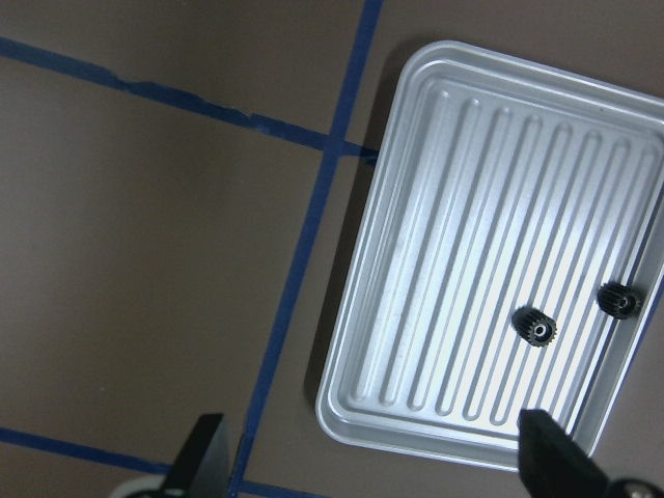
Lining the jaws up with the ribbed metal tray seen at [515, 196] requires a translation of four inches to the right and three inches up.
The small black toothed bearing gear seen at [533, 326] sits seven inches from the gripper's fingertips.
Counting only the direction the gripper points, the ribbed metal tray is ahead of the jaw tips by six inches.
